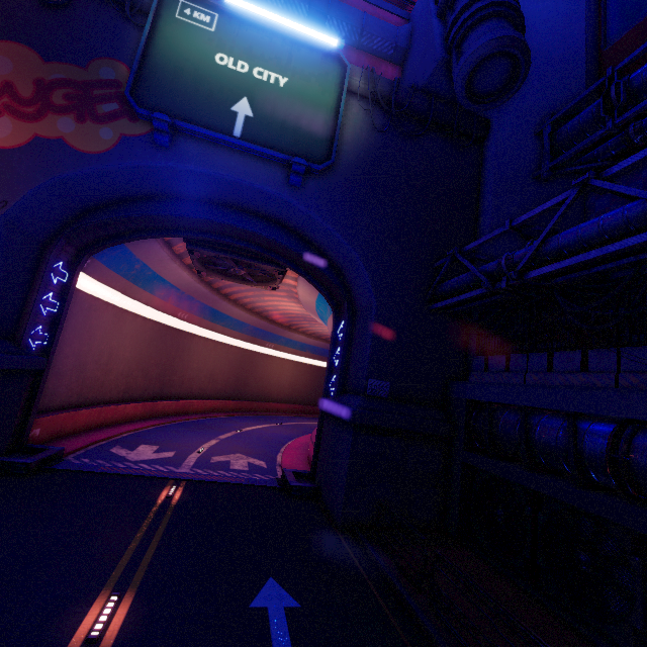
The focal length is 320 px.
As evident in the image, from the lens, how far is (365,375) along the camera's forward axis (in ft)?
42.3

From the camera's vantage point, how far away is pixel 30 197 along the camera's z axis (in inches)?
431

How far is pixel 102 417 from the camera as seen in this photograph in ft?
66.6

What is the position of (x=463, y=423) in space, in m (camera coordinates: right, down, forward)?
(5.35, 3.80, 12.35)

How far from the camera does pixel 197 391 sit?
33.1 meters

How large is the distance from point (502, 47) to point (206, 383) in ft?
111

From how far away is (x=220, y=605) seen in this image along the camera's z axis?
6836 millimetres

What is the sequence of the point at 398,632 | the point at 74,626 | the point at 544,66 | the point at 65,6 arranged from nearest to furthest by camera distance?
the point at 74,626, the point at 398,632, the point at 65,6, the point at 544,66

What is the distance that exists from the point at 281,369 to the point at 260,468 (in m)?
29.3

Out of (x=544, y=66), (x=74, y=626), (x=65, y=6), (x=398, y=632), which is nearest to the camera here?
(x=74, y=626)

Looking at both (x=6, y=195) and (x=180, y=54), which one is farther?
(x=180, y=54)

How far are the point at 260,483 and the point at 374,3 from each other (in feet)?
85.5

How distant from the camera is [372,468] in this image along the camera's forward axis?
39.2 ft

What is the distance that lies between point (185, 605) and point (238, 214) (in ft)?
45.2

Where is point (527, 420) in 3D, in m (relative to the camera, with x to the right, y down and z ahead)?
(6.32, 2.99, 10.03)

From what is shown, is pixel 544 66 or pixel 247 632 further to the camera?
pixel 544 66

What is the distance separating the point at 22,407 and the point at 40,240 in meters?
6.97

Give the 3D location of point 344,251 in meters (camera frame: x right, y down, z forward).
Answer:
(0.90, -3.14, 14.04)

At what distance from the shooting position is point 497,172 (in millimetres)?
14844

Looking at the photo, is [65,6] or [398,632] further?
[65,6]

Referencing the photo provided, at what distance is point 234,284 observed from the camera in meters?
27.6

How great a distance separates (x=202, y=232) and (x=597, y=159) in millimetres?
17445

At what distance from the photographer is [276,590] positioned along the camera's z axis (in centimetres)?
757
